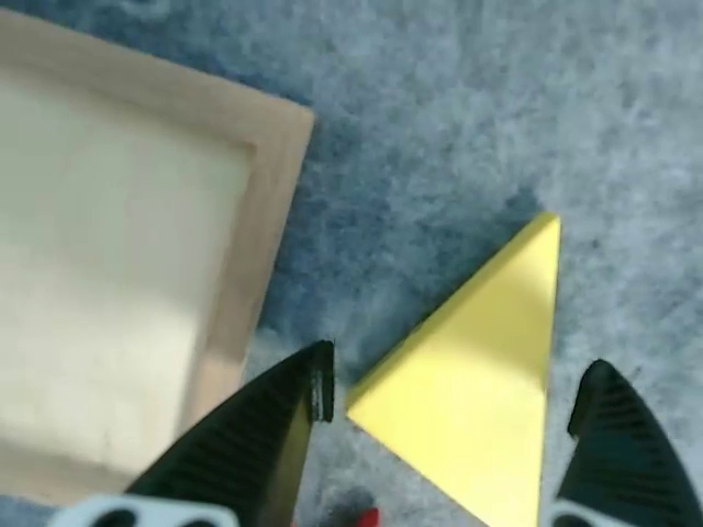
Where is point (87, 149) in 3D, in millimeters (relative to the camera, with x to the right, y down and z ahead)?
(-62, -25, 111)

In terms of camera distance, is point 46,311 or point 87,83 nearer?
point 87,83

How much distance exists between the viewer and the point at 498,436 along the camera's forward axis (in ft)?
0.409

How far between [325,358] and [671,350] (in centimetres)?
8.7

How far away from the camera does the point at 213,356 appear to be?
11.8cm

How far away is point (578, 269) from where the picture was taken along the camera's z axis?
0.390 feet

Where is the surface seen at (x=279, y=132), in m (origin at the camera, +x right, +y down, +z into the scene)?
(-0.017, -0.027, 0.102)

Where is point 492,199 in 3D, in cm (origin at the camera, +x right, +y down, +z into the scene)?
(3.0, -1.5, 11.4)

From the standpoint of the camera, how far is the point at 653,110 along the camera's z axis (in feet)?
0.351

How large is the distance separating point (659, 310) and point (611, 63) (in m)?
0.060

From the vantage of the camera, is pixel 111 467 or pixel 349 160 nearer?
pixel 349 160

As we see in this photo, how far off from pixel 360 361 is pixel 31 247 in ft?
0.276

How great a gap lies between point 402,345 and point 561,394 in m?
0.045

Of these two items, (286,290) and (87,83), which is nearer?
(87,83)

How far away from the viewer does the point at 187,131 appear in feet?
0.354

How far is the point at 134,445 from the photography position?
13.6 centimetres

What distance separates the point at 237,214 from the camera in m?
0.114

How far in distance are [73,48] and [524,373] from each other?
0.393ft

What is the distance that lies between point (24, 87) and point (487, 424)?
131 mm

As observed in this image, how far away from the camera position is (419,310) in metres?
0.123

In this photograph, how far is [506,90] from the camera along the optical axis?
0.107 m
